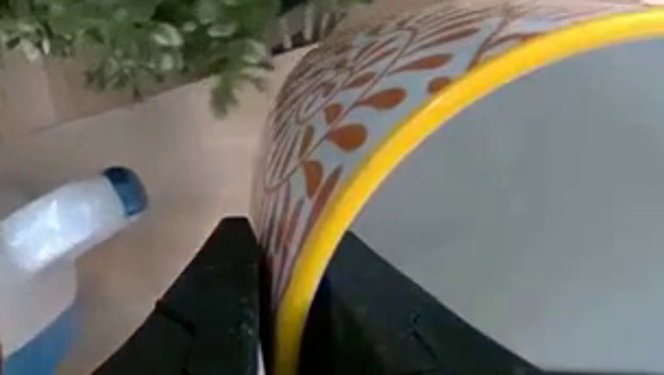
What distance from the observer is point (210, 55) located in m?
0.14

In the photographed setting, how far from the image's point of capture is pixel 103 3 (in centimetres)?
11.6

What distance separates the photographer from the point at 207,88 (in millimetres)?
245

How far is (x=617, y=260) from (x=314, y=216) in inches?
3.07

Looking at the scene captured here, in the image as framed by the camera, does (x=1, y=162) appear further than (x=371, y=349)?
Yes

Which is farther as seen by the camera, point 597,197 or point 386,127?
point 597,197

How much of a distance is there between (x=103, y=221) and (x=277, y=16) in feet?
0.23

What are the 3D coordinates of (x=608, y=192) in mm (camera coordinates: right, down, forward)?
(48, 0, 136)

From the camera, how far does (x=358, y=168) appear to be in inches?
3.11

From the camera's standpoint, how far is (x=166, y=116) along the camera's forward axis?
9.65 inches

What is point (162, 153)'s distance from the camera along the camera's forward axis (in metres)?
0.25

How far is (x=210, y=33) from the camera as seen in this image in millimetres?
134

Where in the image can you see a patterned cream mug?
[545, 258]

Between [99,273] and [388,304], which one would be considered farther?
[99,273]

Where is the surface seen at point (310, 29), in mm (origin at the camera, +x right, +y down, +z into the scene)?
(-8, -53, 238)

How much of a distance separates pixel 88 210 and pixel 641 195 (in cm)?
11.9

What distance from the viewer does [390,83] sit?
9.2 cm

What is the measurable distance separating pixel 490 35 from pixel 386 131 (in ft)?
0.06
